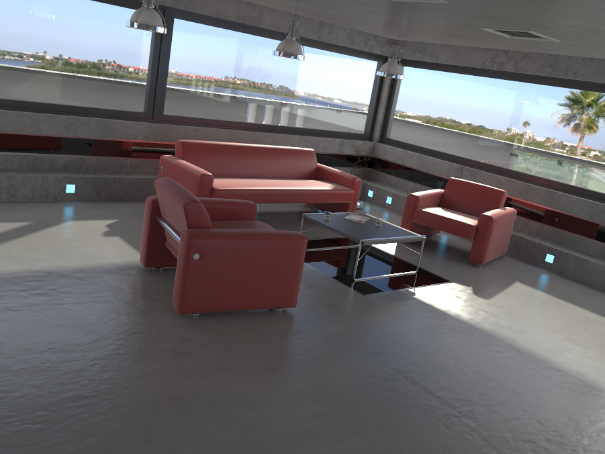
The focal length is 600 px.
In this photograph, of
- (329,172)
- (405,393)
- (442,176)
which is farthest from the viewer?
(442,176)

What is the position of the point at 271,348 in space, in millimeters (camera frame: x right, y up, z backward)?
(-221, -872, -4281)

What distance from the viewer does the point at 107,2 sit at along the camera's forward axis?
23.3ft

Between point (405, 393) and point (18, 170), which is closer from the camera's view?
point (405, 393)

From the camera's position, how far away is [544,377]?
460 cm

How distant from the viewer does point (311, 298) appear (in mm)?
5371

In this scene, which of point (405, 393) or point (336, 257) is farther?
point (336, 257)

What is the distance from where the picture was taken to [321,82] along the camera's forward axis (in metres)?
9.62

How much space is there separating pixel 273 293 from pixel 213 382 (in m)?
1.23

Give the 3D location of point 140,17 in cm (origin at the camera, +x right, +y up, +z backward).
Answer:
(-155, 201, -565)

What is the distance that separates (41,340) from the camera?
385 centimetres

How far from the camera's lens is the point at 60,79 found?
7.08 metres

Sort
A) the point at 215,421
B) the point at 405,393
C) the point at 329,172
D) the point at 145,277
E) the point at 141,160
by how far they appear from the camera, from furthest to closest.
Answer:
the point at 329,172
the point at 141,160
the point at 145,277
the point at 405,393
the point at 215,421

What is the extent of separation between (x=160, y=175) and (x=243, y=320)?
10.8ft

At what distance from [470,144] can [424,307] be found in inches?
176

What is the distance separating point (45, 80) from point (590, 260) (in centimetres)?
695

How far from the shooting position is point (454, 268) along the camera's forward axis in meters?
7.13

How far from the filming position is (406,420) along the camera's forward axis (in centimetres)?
366

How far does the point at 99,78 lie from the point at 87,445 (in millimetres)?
5498

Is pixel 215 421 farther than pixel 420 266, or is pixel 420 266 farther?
pixel 420 266

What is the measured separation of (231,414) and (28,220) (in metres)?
3.82

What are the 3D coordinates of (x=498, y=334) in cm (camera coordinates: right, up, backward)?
(174, -95, -530)

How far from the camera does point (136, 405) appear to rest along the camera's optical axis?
11.0ft
